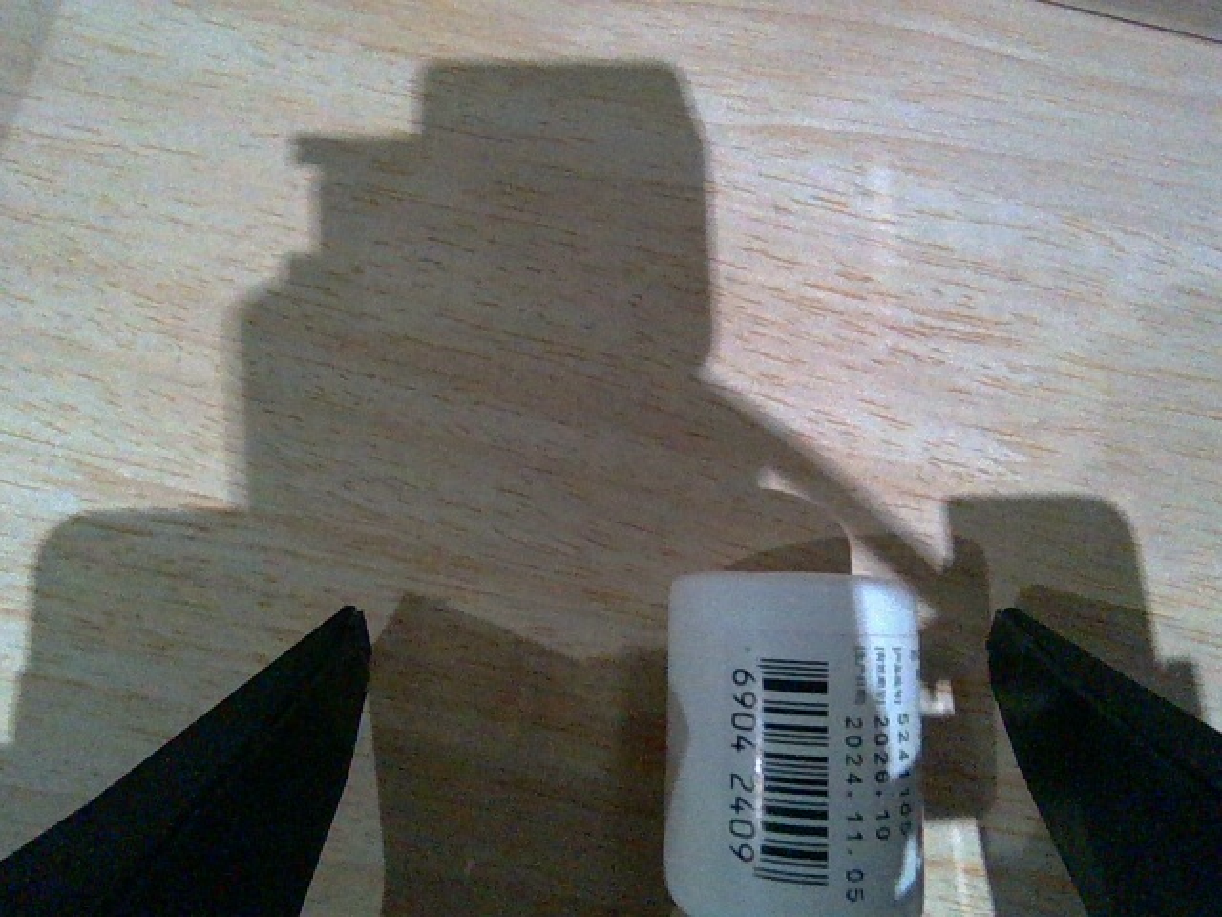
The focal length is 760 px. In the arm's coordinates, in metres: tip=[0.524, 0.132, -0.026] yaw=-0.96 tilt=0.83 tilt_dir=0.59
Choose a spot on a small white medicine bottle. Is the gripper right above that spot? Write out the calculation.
Small white medicine bottle: at (793, 747)
Going straight down, the gripper lands at: (671, 638)
Gap right in the picture: about 0.012 m
Gap up in the picture: about -0.013 m
Picture right, in the arm's axes = (cos(yaw), sin(yaw)) = (cos(-0.96), sin(-0.96)) = (0.574, -0.819)
Picture up, in the arm's axes = (-sin(yaw), cos(yaw)) = (0.819, 0.574)
Move = gap right * picture right + gap up * picture up = 0.012 * (0.574, -0.819) + (-0.013) * (0.819, 0.574) = (-0.004, -0.017) m
Goal = tip + move = (0.524, 0.132) + (-0.004, -0.017) = (0.520, 0.115) m
Distance to move = sqrt((-0.004)^2 + (-0.017)^2) = 0.017 m
Lined up (within 0.02 m)? 0.017 < 0.02, so yes
